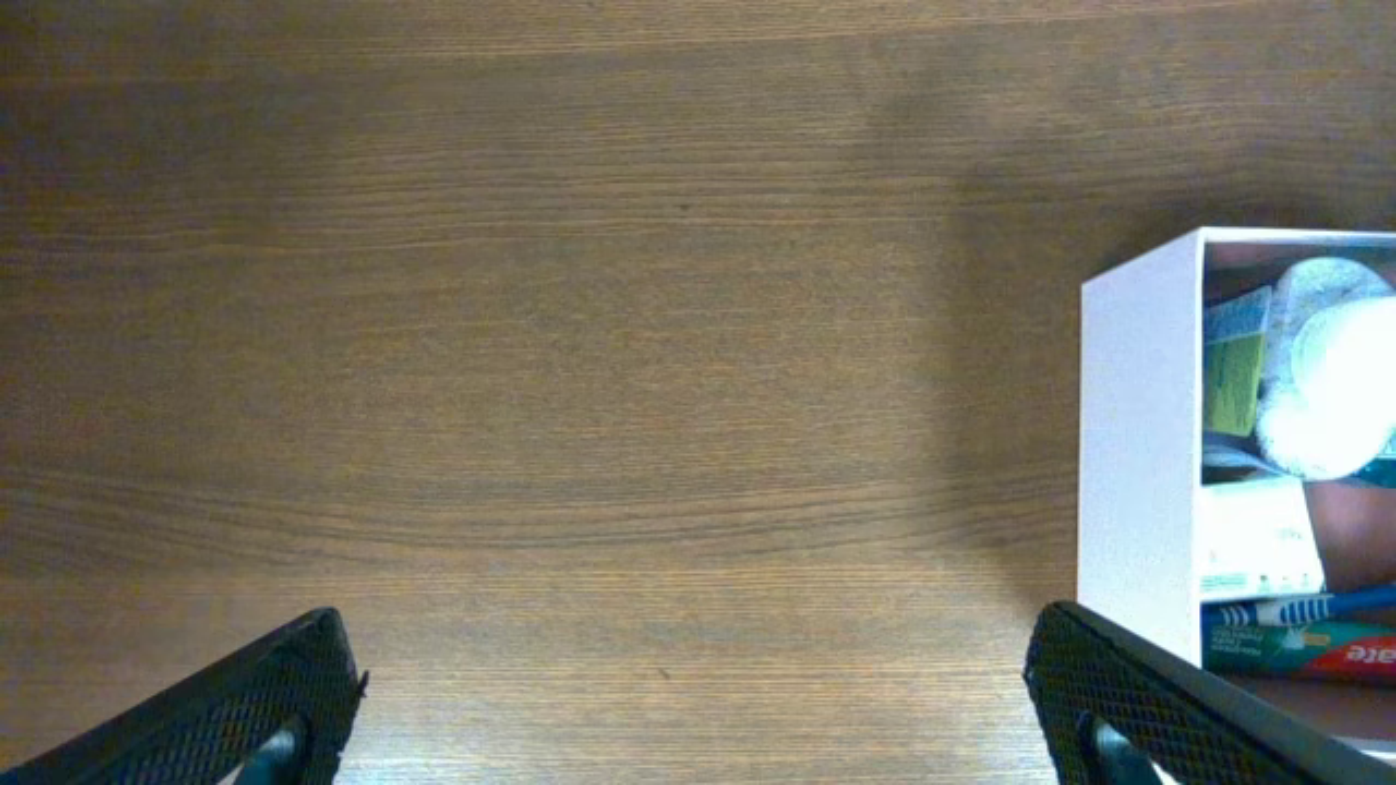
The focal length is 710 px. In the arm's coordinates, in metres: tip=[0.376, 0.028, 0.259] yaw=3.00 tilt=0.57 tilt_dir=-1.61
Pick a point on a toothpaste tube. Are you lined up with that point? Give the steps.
Toothpaste tube: pixel (1325, 650)
Spot straight below the gripper: (733, 520)
Error right in the picture ≈ 0.274 m
Error up in the picture ≈ -0.055 m
Picture right, in the arm's axes = (cos(yaw), sin(yaw)) = (cos(3.00), sin(3.00)) = (-0.990, 0.141)
Picture up, in the arm's axes = (-sin(yaw), cos(yaw)) = (-0.141, -0.990)
Move = error right × picture right + error up × picture up = 0.274 × (-0.990, 0.141) + (-0.055) × (-0.141, -0.990) = (-0.264, 0.093) m
Target = tip + move = (0.376, 0.028) + (-0.264, 0.093) = (0.112, 0.121) m
Distance to move = √((-0.264)² + 0.093²) = 0.280 m
Lined up (within 0.02 m)? 0.280 ≥ 0.02, so no
